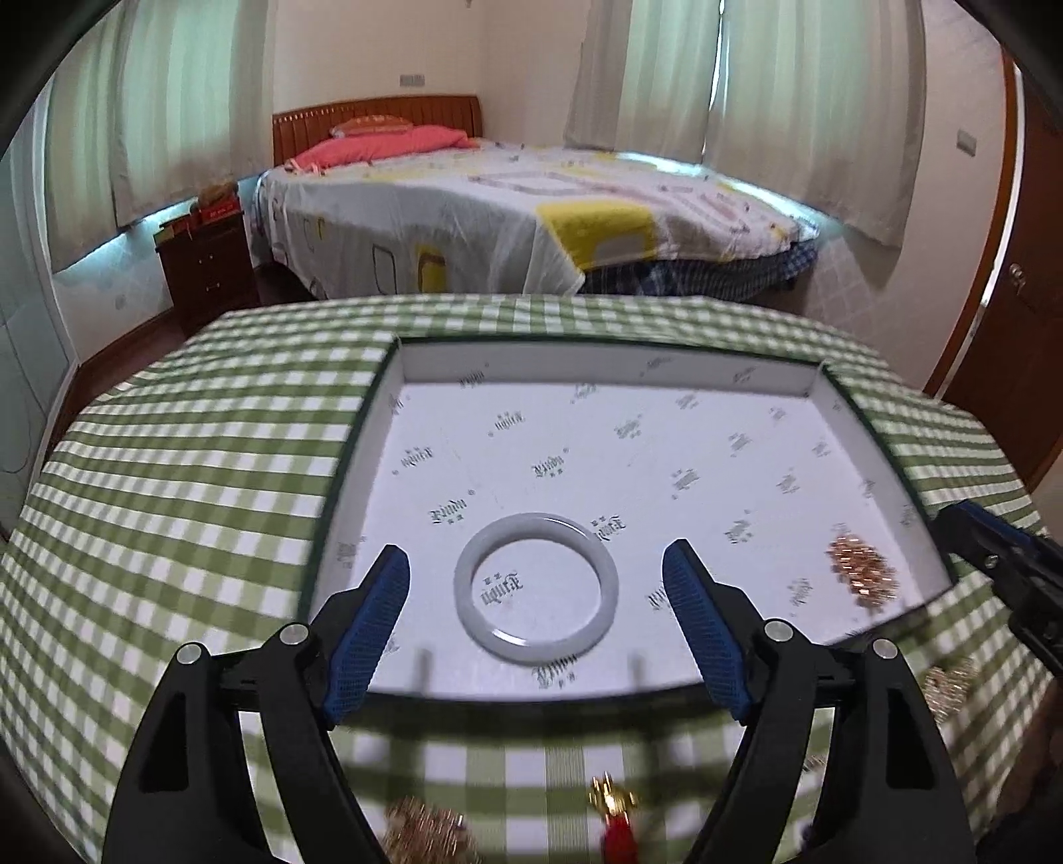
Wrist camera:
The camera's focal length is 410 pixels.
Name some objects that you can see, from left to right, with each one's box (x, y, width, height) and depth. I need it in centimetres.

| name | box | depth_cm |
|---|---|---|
| bed | [256, 96, 561, 205] | 45.1 |
| red pillow | [285, 126, 194, 47] | 133.0 |
| red pillow | [330, 114, 84, 24] | 141.3 |
| white jade bangle | [454, 513, 165, 152] | 18.3 |

